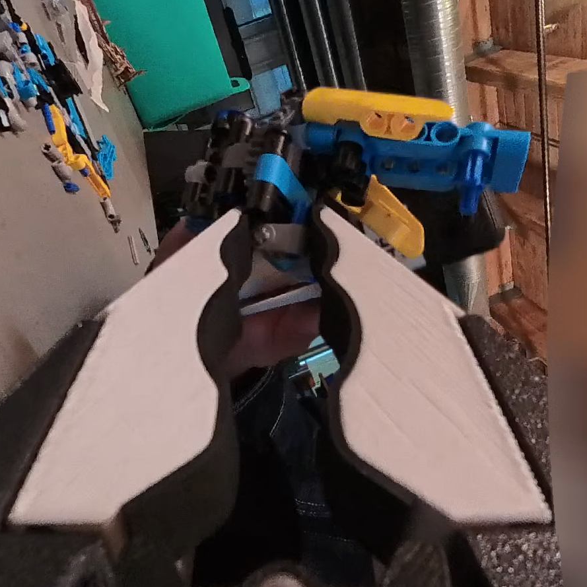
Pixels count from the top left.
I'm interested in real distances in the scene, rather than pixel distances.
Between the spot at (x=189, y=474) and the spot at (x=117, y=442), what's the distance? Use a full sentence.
Measured point to point, the spot at (x=189, y=474) and the spot at (x=117, y=442) are 0.01 m apart.

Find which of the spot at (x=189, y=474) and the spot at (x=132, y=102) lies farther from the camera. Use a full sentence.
Comparing the spot at (x=189, y=474) with the spot at (x=132, y=102), the object at greater depth is the spot at (x=132, y=102).

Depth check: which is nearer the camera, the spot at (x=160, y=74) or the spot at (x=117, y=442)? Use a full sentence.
From the camera's viewpoint, the closer of the spot at (x=160, y=74) and the spot at (x=117, y=442) is the spot at (x=117, y=442).

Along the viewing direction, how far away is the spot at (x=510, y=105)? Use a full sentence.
The spot at (x=510, y=105) lies at roughly 4.28 m from the camera.

